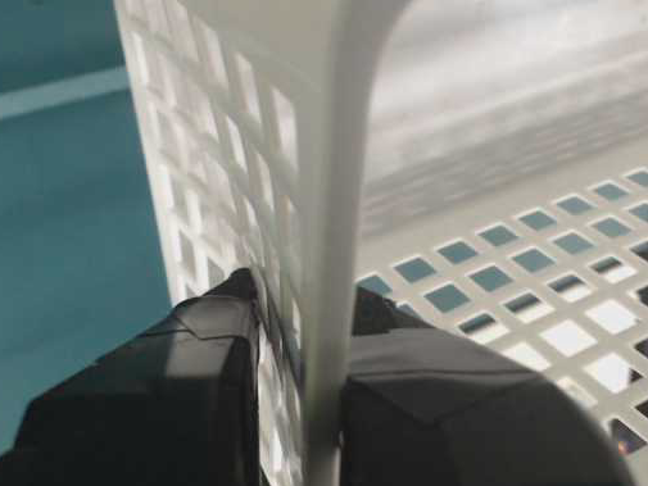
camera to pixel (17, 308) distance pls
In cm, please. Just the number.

45.0

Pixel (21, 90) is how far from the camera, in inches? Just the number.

16.1

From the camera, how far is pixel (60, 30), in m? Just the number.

0.413

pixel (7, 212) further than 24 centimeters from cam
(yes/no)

yes

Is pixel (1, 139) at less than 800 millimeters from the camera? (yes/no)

yes

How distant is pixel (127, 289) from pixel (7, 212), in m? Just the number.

0.086

